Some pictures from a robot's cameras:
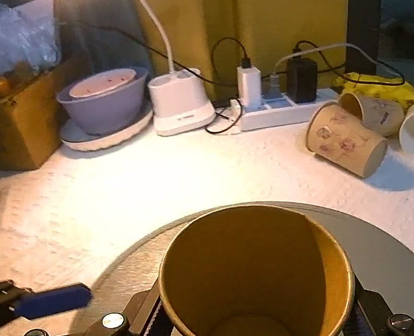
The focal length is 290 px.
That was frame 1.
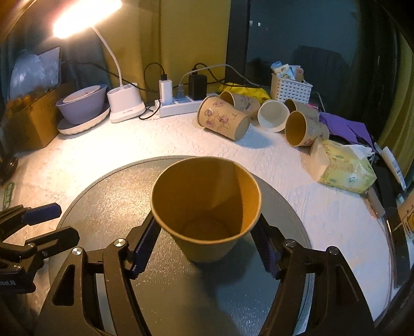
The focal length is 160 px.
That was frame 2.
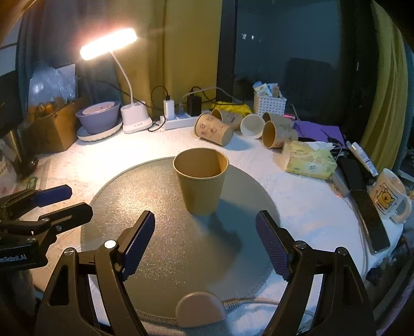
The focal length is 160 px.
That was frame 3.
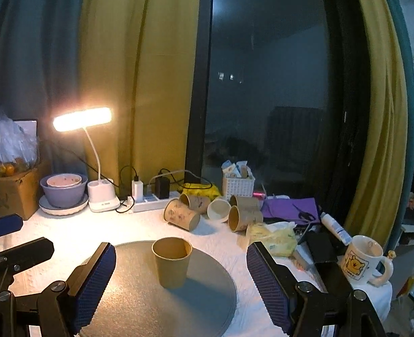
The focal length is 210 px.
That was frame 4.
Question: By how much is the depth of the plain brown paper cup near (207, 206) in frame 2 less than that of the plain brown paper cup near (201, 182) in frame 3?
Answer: 2.7 centimetres

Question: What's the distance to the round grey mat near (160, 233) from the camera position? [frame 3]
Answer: 20.0 centimetres

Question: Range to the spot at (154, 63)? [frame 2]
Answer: 32.7 centimetres

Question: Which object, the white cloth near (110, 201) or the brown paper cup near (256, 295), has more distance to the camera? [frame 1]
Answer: The white cloth

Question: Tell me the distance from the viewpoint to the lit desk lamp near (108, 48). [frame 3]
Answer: 25.7 centimetres

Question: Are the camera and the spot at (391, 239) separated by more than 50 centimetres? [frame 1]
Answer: No

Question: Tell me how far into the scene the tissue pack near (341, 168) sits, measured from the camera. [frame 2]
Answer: 17.6 centimetres

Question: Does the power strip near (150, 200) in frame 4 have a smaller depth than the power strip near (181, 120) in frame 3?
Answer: No

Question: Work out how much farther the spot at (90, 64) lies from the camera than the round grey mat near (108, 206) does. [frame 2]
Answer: 13.3 centimetres

